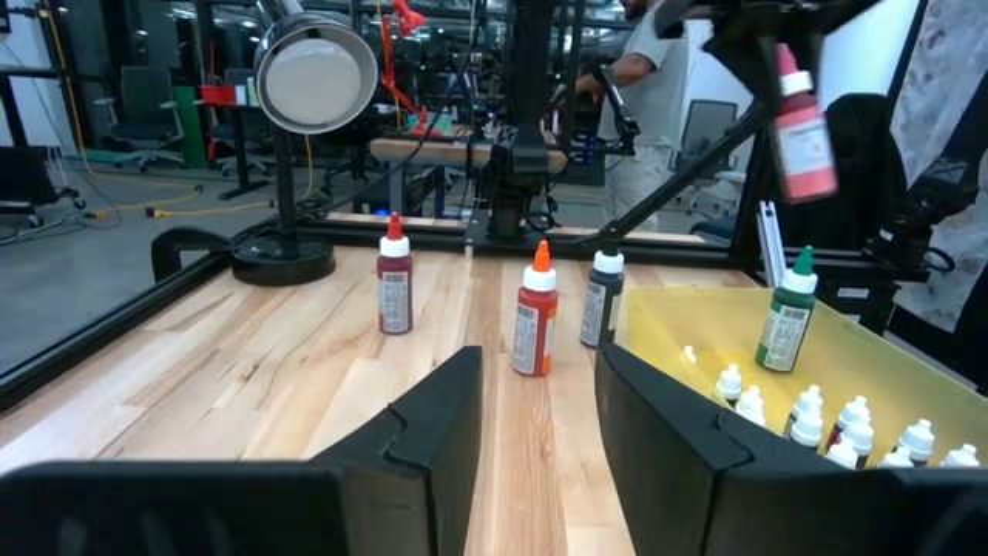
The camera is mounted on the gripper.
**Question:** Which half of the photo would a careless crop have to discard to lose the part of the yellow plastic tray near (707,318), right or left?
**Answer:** Right

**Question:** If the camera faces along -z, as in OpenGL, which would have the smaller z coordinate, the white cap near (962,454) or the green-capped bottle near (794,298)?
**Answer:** The green-capped bottle

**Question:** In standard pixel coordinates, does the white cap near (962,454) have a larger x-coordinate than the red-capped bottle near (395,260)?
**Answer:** Yes

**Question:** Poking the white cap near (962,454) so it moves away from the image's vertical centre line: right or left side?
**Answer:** Left

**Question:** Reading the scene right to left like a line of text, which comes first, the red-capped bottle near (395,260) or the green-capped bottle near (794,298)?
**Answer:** The green-capped bottle

